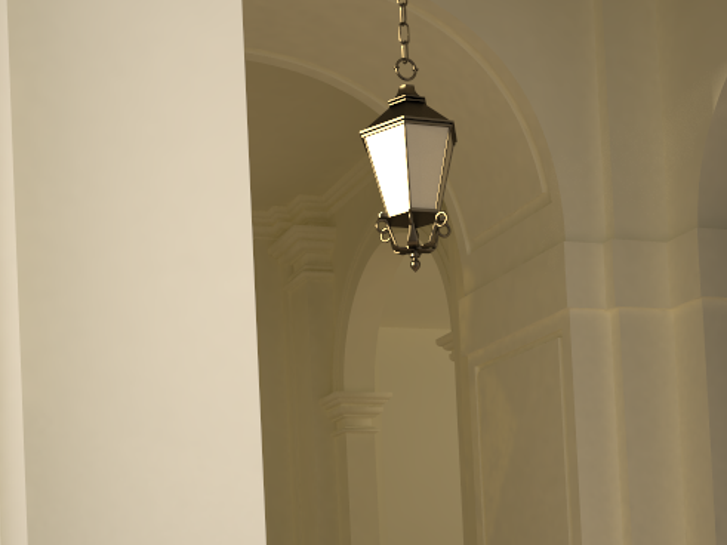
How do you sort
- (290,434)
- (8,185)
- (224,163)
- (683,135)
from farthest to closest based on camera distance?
(290,434) > (683,135) > (224,163) > (8,185)

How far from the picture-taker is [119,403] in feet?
8.65

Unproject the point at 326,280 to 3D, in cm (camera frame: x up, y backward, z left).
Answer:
(-10, -1540, 43)

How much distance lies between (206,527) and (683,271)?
638 cm

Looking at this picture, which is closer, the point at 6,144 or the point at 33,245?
the point at 6,144

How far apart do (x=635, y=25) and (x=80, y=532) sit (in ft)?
23.8

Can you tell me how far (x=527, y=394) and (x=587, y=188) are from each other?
136 centimetres

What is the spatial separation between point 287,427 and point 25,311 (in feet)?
42.8

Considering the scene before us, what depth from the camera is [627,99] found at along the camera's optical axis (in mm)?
8938

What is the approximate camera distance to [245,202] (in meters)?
2.86

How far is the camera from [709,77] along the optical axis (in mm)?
8594

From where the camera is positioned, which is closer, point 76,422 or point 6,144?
point 6,144

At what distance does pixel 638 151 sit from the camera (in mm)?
8883

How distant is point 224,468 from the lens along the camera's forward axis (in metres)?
2.68

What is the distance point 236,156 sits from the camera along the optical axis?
9.46 feet

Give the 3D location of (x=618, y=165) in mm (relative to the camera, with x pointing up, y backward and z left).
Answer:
(647, -8790, -1618)

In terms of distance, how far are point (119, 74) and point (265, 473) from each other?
12.8 m

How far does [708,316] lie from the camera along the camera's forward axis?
8.40m

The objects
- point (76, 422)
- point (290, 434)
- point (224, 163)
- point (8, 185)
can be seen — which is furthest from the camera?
point (290, 434)

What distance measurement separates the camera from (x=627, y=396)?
330 inches

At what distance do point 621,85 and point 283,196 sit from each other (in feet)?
23.1

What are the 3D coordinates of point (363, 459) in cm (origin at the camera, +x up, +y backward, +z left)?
(-207, -1460, -1)

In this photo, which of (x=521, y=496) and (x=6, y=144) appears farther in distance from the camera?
(x=521, y=496)
